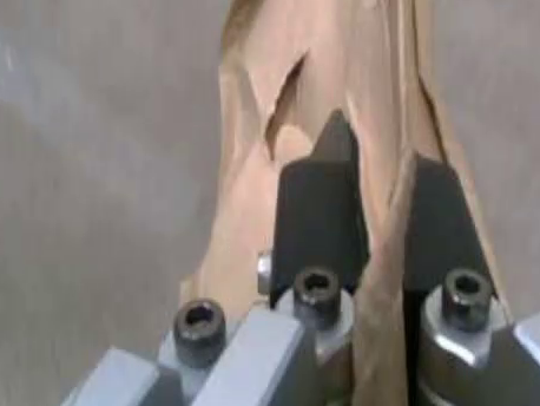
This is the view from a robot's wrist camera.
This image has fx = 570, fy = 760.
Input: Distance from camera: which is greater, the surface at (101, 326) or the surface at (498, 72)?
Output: the surface at (498, 72)
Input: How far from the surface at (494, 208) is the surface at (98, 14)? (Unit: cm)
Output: 34.0 centimeters
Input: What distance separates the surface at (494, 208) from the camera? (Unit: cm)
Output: 43.5 centimeters
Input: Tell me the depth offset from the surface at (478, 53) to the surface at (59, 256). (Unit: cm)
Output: -13.6 centimeters
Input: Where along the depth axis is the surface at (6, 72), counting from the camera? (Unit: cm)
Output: 44.3 centimeters
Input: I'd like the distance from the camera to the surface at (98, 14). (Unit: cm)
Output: 48.3 centimeters
